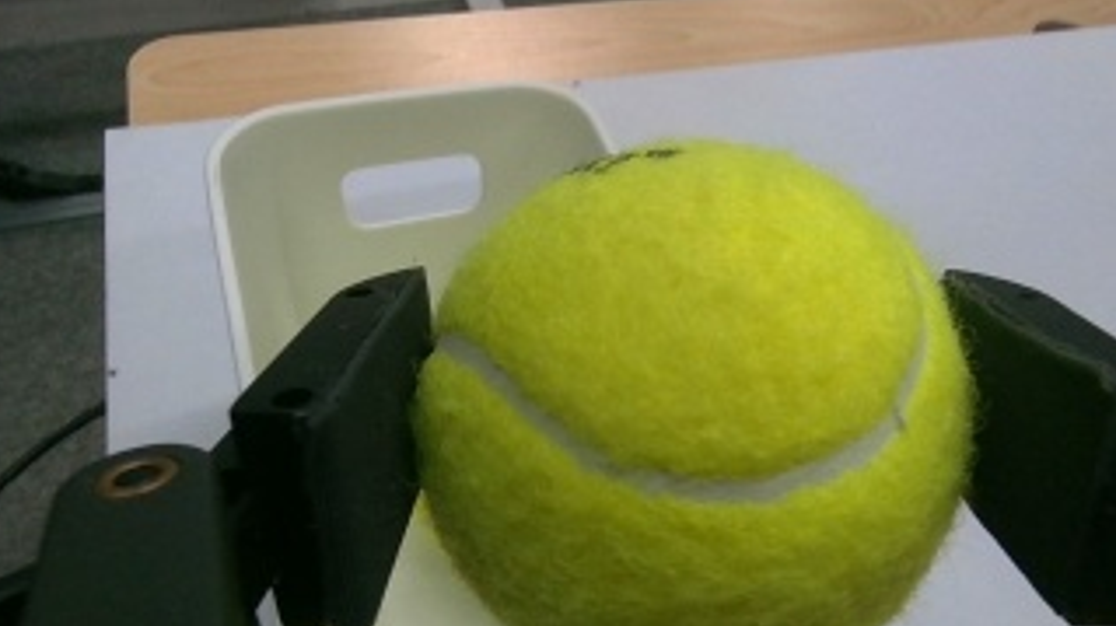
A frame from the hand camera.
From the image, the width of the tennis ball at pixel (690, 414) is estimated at 55 mm.
